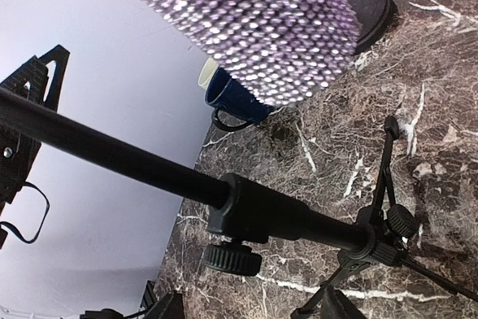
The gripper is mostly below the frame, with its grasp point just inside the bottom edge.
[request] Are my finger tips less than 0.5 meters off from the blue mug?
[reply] yes
